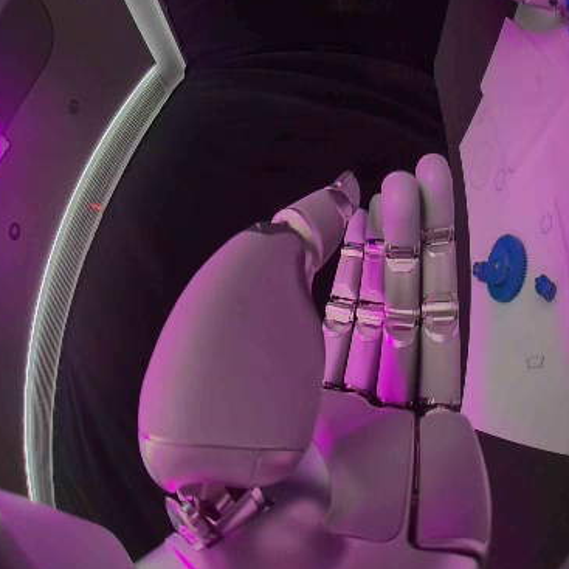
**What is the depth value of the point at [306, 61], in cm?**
92.9cm

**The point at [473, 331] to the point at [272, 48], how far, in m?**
1.579m

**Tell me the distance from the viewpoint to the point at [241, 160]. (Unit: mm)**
812mm

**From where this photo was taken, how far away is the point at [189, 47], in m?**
1.281m

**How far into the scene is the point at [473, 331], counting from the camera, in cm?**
19.3cm

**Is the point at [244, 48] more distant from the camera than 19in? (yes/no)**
Yes

